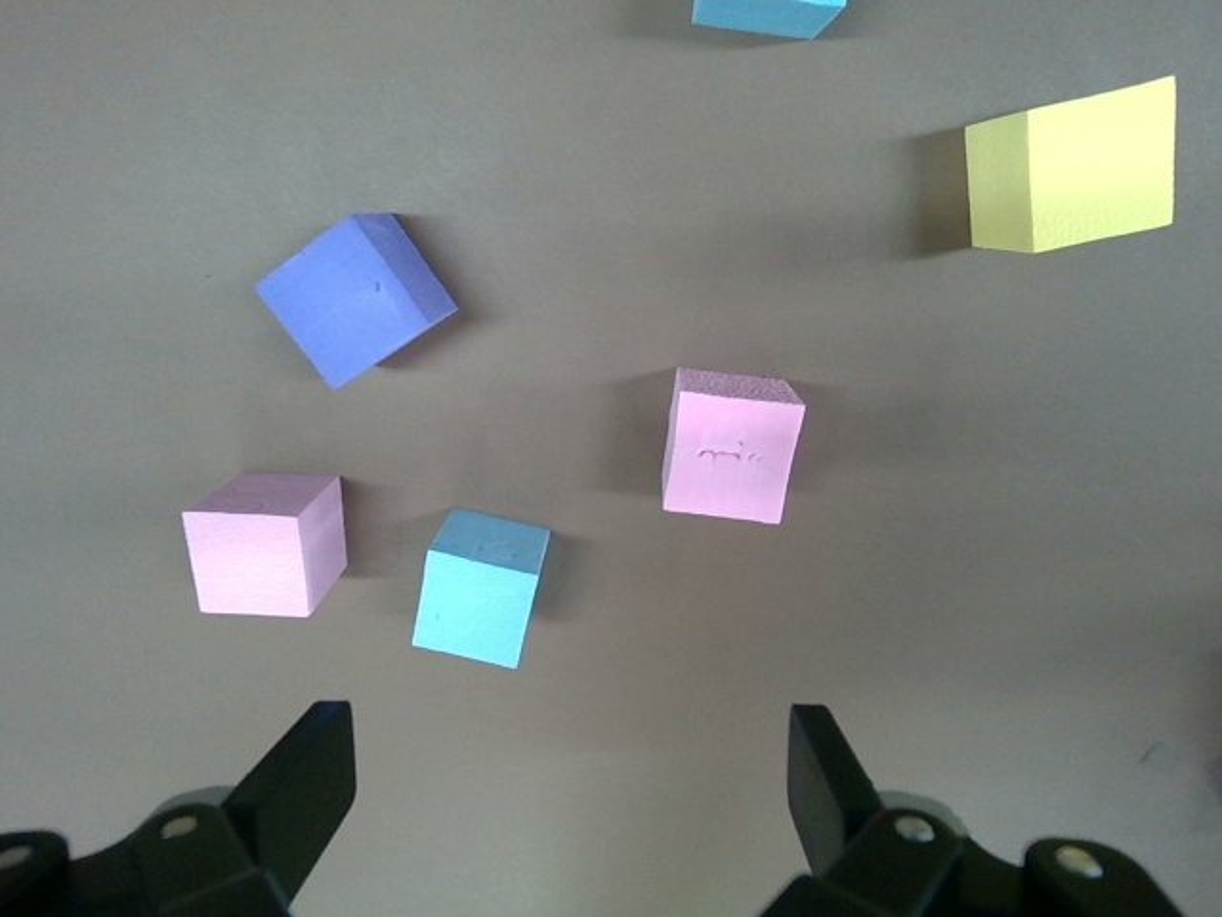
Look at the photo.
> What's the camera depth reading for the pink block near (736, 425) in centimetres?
36.1
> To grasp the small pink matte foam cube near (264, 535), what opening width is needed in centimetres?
8.2
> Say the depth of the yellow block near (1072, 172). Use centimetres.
31.8
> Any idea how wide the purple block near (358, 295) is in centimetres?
7.6
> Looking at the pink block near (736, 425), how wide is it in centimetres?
6.2
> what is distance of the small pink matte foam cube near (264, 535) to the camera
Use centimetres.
38.3
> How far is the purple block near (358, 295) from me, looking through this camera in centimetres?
34.4
